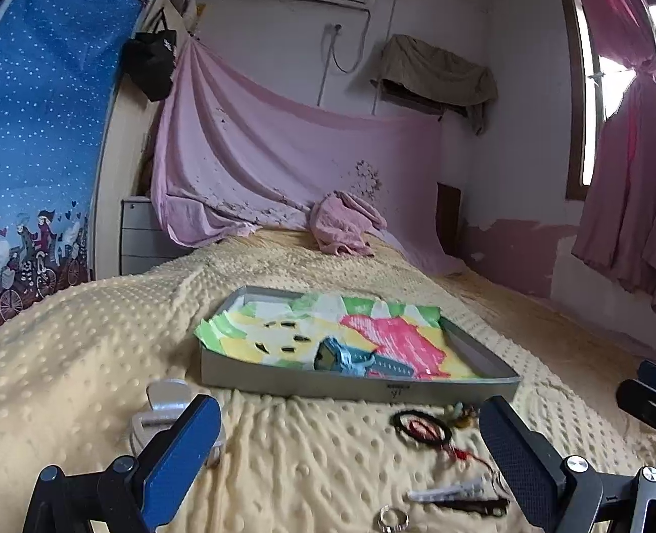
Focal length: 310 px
<question>Which one is closer to the lens, the spot at 397,301 or the spot at 467,223, in this image?</question>
<answer>the spot at 397,301</answer>
<question>What's the depth of the spot at 417,216 in this frame? Use m. Roughly is fine.</question>
<answer>1.8 meters</answer>
<question>what depth is the spot at 188,172 at
Use m. Roughly is fine.</question>
<answer>1.3 meters</answer>
<question>For this image, determine the depth of the spot at 186,82. Use m. Roughly is fine.</question>
<answer>1.4 meters</answer>
<question>The spot at 389,279 vs the spot at 244,73, which is nearer the lens?</question>
<answer>the spot at 389,279</answer>
<question>How far does the spot at 244,73 sit from the spot at 467,223? Use m. Roughly is fine.</question>
<answer>1.7 meters</answer>
